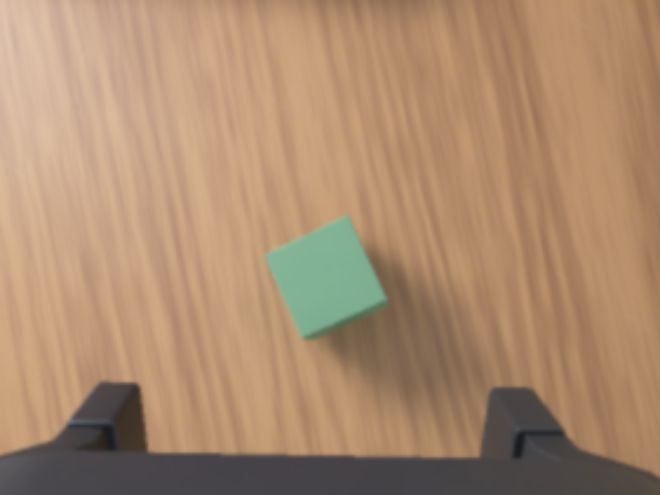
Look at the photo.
The scene depth at the block at [327, 280] is 26.0 cm.
Along the camera's viewing axis, point [586, 214] is 29.7 cm out.
The scene depth at point [179, 299] is 30.8 cm.
The scene depth at point [459, 435] is 28.1 cm.
